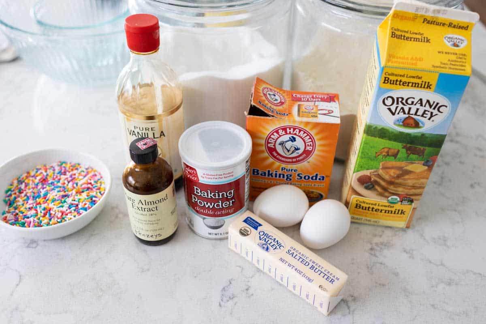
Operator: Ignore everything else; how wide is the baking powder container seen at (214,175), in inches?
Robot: 2.4 inches
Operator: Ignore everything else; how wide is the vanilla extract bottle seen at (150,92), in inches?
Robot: 2.5 inches
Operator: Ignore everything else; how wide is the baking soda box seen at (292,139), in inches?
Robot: 3.2 inches
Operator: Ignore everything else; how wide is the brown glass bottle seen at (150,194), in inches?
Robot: 1.8 inches
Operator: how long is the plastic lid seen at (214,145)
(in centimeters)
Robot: 6.9 centimeters
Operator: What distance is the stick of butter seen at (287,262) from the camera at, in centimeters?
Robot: 65.3 centimeters
